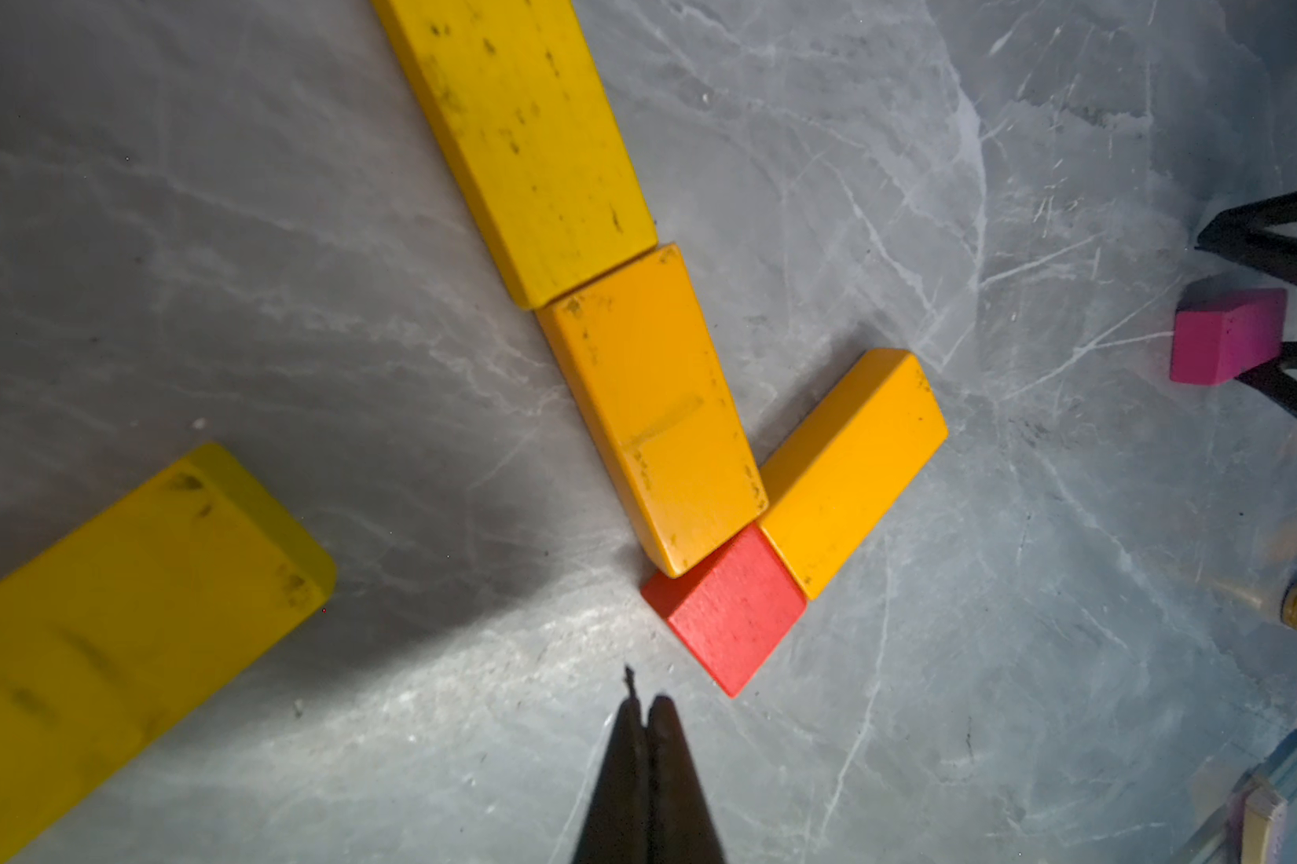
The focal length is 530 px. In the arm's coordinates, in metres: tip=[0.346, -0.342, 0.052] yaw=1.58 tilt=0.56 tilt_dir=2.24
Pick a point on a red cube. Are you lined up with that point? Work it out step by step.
Red cube: pixel (728, 609)
Where the gripper would land: (587, 636)
Gap right in the picture ≈ 0.031 m
Gap up in the picture ≈ 0.006 m
Picture right, in the arm's axes = (cos(yaw), sin(yaw)) = (cos(1.58), sin(1.58)) = (-0.009, 1.000)
Picture up, in the arm's axes = (-sin(yaw), cos(yaw)) = (-1.000, -0.009)
Move = gap right · picture right + gap up · picture up = 0.031 · (-0.009, 1.000) + 0.006 · (-1.000, -0.009) = (-0.006, 0.031) m
New position = tip + move = (0.346, -0.342) + (-0.006, 0.031) = (0.340, -0.311) m
Length of the move = √((-0.006)² + 0.031²) = 0.032 m
Lined up (within 0.02 m)? 0.032 ≥ 0.02, so no
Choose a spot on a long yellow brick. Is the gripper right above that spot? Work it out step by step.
Long yellow brick: pixel (516, 119)
Where the gripper would land: (587, 636)
Gap right in the picture ≈ -0.016 m
Gap up in the picture ≈ 0.100 m
Picture right, in the arm's axes = (cos(yaw), sin(yaw)) = (cos(1.58), sin(1.58)) = (-0.009, 1.000)
Picture up, in the arm's axes = (-sin(yaw), cos(yaw)) = (-1.000, -0.009)
Move = gap right · picture right + gap up · picture up = -0.016 · (-0.009, 1.000) + 0.100 · (-1.000, -0.009) = (-0.100, -0.017) m
New position = tip + move = (0.346, -0.342) + (-0.100, -0.017) = (0.246, -0.359) m
Length of the move = √((-0.100)² + (-0.017)²) = 0.101 m
Lined up (within 0.02 m)? 0.101 ≥ 0.02, so no
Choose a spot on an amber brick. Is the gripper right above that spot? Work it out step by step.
Amber brick: pixel (652, 404)
Where the gripper would land: (587, 636)
Gap right in the picture ≈ 0.009 m
Gap up in the picture ≈ 0.053 m
Picture right, in the arm's axes = (cos(yaw), sin(yaw)) = (cos(1.58), sin(1.58)) = (-0.009, 1.000)
Picture up, in the arm's axes = (-sin(yaw), cos(yaw)) = (-1.000, -0.009)
Move = gap right · picture right + gap up · picture up = 0.009 · (-0.009, 1.000) + 0.053 · (-1.000, -0.009) = (-0.053, 0.009) m
New position = tip + move = (0.346, -0.342) + (-0.053, 0.009) = (0.293, -0.333) m
Length of the move = √((-0.053)² + 0.009²) = 0.054 m
Lined up (within 0.02 m)? 0.054 ≥ 0.02, so no
